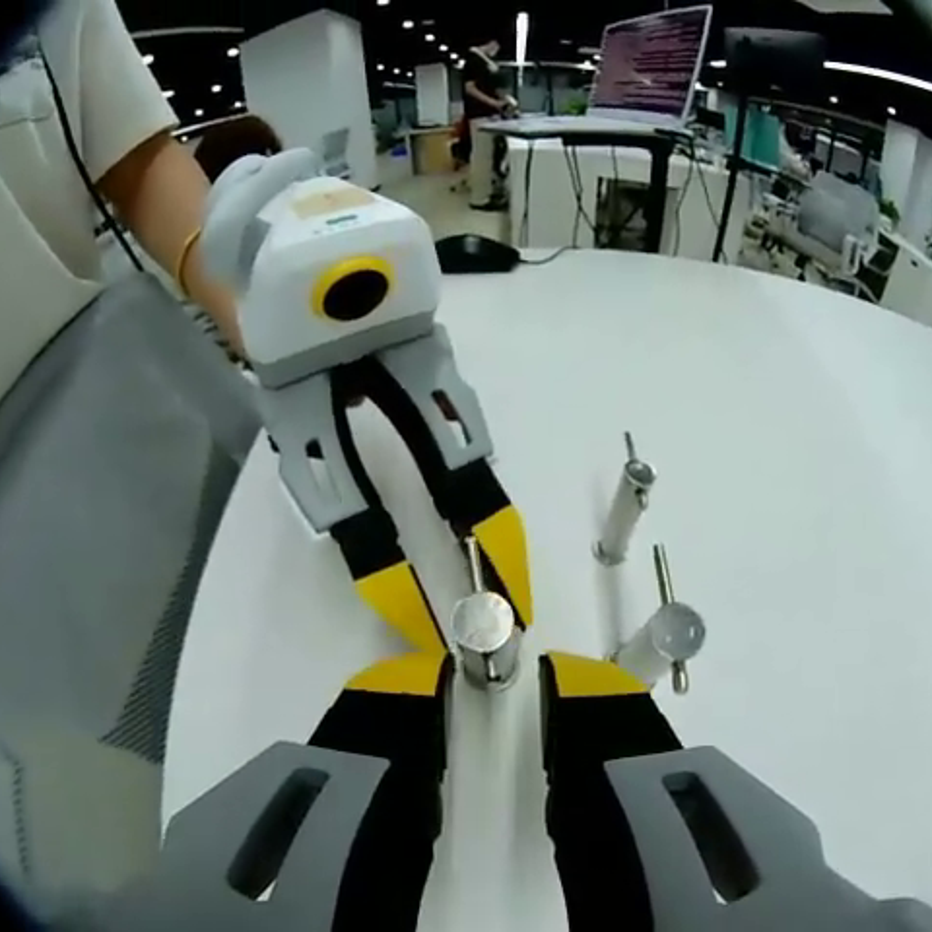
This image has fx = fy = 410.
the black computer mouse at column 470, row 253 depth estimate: 40 centimeters
